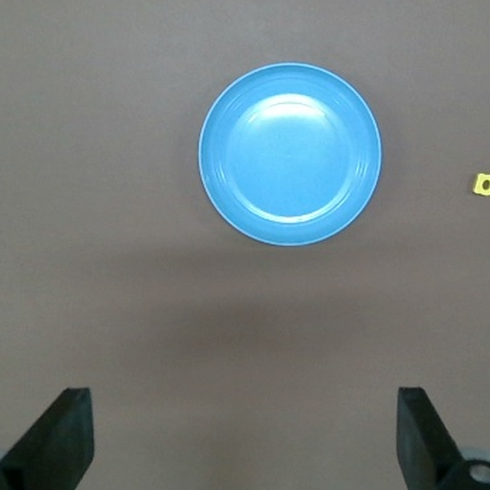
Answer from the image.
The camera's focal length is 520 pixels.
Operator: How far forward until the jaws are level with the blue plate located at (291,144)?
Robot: Approx. 420 millimeters.
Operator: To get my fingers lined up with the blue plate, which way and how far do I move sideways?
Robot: Right 23 millimeters.
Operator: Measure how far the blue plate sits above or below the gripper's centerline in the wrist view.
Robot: Up 91 millimeters.
